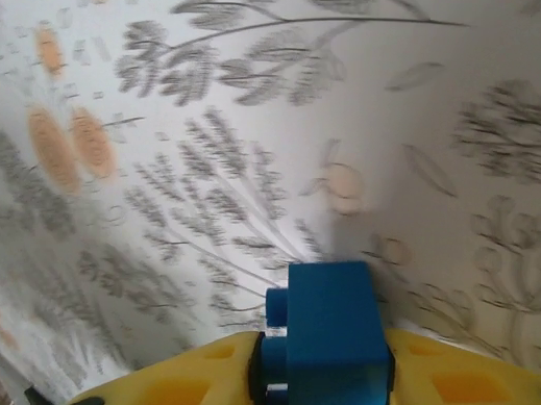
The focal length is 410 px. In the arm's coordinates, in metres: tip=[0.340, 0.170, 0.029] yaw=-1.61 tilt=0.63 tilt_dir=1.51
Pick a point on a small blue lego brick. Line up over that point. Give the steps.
Small blue lego brick: at (330, 346)
Going straight down, the gripper lands at: (322, 349)
Error right in the image ≈ 0.008 m
Error up in the image ≈ 0.010 m
Image right, in the arm's axes = (cos(yaw), sin(yaw)) = (cos(-1.61), sin(-1.61)) = (-0.039, -0.999)
Image up, in the arm's axes = (-sin(yaw), cos(yaw)) = (0.999, -0.039)
Move = error right * image right + error up * image up = 0.008 * (-0.039, -0.999) + 0.010 * (0.999, -0.039) = (0.010, -0.008) m
Goal = tip + move = (0.340, 0.170) + (0.010, -0.008) = (0.350, 0.162) m
Length of the move = sqrt(0.010^2 + (-0.008)^2) = 0.013 m
Lined up before the move (within 0.02 m)? 0.013 < 0.02, so yes
